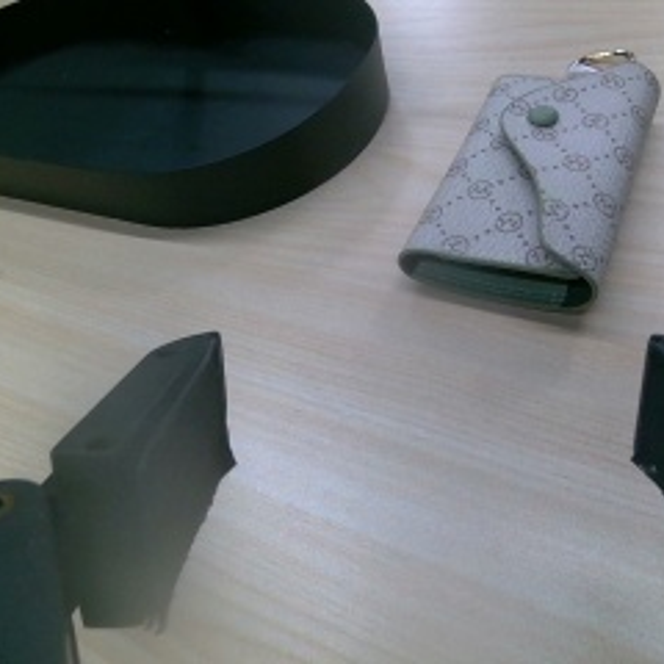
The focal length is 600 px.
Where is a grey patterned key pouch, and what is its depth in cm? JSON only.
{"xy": [510, 242], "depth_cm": 18.5}
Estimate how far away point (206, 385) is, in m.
0.088
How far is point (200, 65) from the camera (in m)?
0.336
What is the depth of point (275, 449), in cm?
18.0
